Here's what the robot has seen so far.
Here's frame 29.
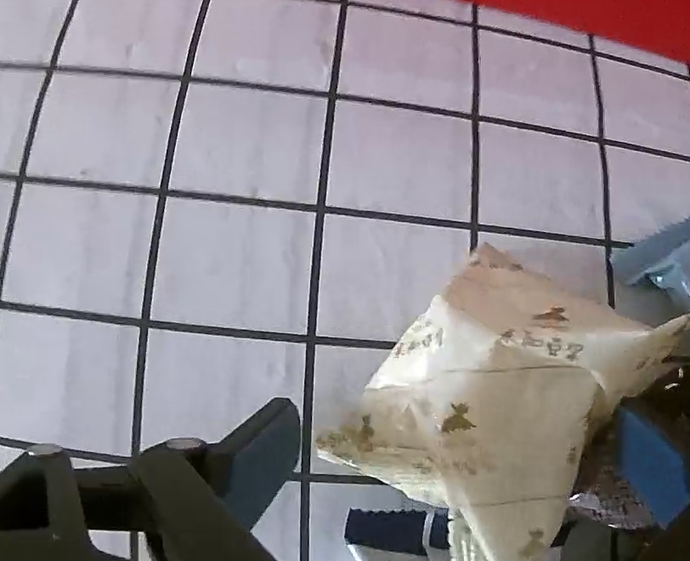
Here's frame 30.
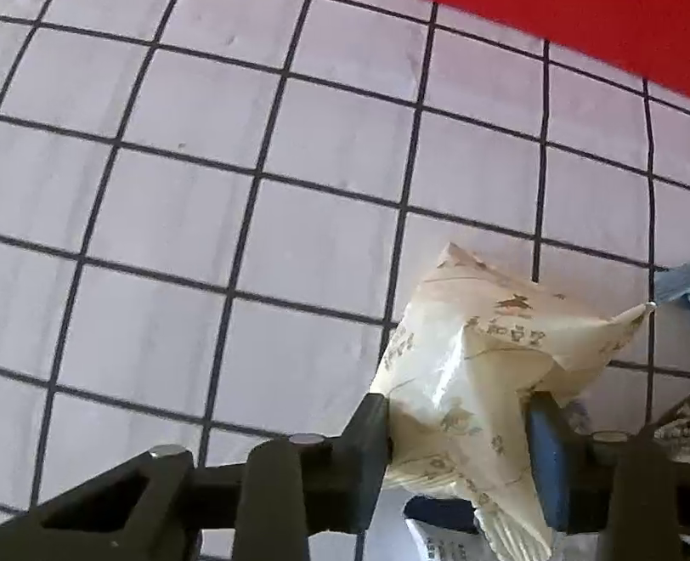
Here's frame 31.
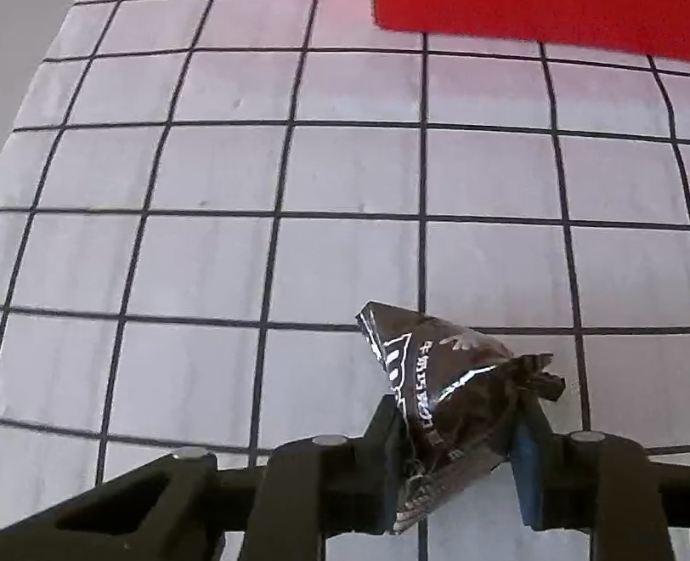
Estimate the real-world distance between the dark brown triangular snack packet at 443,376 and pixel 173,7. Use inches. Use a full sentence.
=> The real-world distance between the dark brown triangular snack packet at 443,376 and pixel 173,7 is approximately 8.4 inches.
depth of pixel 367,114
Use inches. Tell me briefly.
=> Pixel 367,114 sits 8.8 inches from the camera.
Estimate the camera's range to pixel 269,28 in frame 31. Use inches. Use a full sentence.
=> From the lens, pixel 269,28 in frame 31 is about 9.7 inches away.
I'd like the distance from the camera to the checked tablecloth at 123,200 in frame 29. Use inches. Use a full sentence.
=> Measured from the camera, the checked tablecloth at 123,200 in frame 29 is 7.0 inches away.
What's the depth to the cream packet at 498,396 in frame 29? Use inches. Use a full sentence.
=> The cream packet at 498,396 in frame 29 sits 5.2 inches from the camera.
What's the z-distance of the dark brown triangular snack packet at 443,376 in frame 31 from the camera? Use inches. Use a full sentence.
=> From where the picture was taken, the dark brown triangular snack packet at 443,376 in frame 31 is about 5.2 inches away.
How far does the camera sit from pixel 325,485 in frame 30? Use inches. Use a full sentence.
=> The distance from the camera to pixel 325,485 in frame 30 is 3.9 inches.
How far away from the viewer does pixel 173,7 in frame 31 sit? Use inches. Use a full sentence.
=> Measured from the camera, pixel 173,7 in frame 31 is 10.2 inches away.
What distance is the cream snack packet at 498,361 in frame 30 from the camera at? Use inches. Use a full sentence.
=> The range from the camera to the cream snack packet at 498,361 in frame 30 is 5.3 inches.
